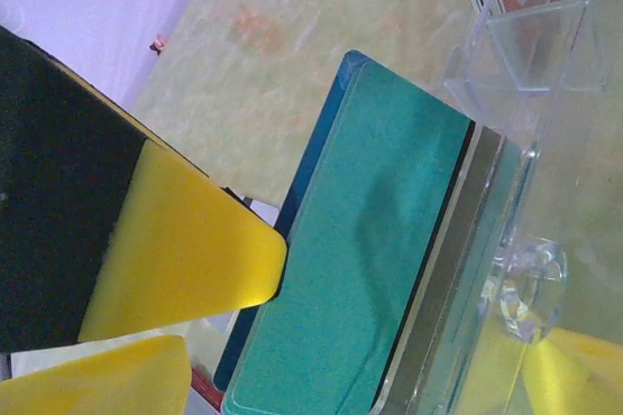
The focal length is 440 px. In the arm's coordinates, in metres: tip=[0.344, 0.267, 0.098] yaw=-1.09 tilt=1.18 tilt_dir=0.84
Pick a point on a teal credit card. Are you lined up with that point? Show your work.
Teal credit card: at (313, 362)
Going straight down, the gripper lands at: (518, 396)
Offset right in the picture ≈ -0.017 m
Offset up in the picture ≈ 0.001 m
Picture right, in the arm's axes = (cos(yaw), sin(yaw)) = (cos(-1.09), sin(-1.09)) = (0.462, -0.887)
Picture up, in the arm's axes = (-sin(yaw), cos(yaw)) = (0.887, 0.462)
Move = offset right × picture right + offset up × picture up = -0.017 × (0.462, -0.887) + 0.001 × (0.887, 0.462) = (-0.007, 0.016) m
Goal = tip + move = (0.344, 0.267) + (-0.007, 0.016) = (0.337, 0.283) m
Distance to move = √((-0.007)² + 0.016²) = 0.017 m
Lined up (within 0.02 m)? 0.017 < 0.02, so yes
